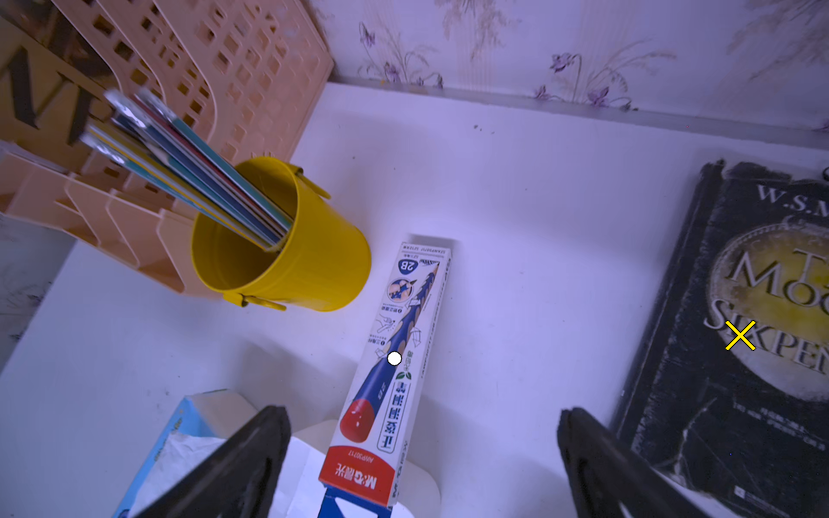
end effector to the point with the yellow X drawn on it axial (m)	0.092
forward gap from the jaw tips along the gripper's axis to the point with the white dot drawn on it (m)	0.100
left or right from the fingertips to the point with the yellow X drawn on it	right
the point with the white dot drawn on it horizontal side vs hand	left
